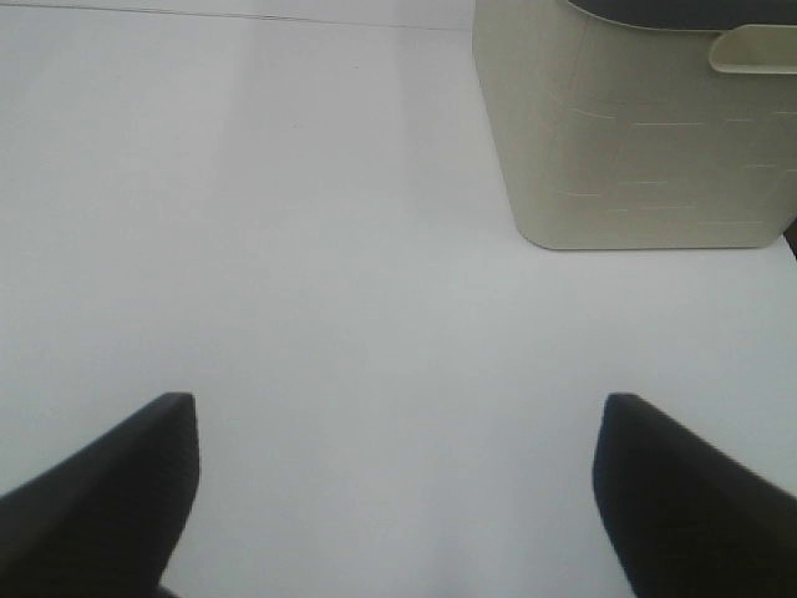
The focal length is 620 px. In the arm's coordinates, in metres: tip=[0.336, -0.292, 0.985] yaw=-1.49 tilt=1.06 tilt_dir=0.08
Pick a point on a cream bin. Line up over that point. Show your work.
Cream bin: at (636, 137)
Spot straight below the gripper: below the image
Offset right in the image: about 0.156 m
Offset up in the image: about 0.268 m
Image right, in the arm's axes = (cos(yaw), sin(yaw)) = (cos(-1.49), sin(-1.49)) = (0.081, -0.997)
Image up, in the arm's axes = (-sin(yaw), cos(yaw)) = (0.997, 0.081)
Move = offset right * image right + offset up * image up = 0.156 * (0.081, -0.997) + 0.268 * (0.997, 0.081) = (0.280, -0.134) m
Goal = tip + move = (0.336, -0.292) + (0.280, -0.134) = (0.616, -0.426) m
Length of the move = sqrt(0.280^2 + (-0.134)^2) = 0.310 m
Lined up already (within 0.02 m)? 0.310 >= 0.02, so no
